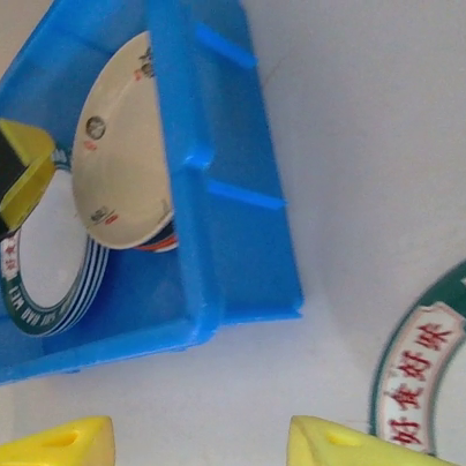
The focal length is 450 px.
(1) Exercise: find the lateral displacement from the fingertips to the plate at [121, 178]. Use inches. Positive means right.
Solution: -2.3
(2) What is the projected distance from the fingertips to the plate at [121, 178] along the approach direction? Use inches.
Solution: 10.7
